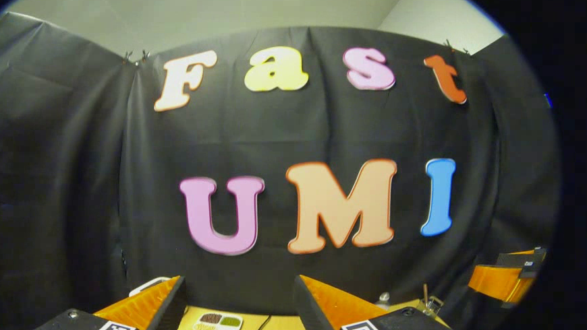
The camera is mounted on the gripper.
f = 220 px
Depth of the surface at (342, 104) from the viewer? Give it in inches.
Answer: 27.5 in
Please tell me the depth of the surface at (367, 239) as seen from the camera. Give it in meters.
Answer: 0.618 m
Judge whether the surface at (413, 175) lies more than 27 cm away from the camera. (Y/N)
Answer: Y
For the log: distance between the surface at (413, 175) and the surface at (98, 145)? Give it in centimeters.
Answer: 121.2 cm
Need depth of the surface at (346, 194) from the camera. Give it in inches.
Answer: 25.3 in
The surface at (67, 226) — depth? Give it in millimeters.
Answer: 428 mm
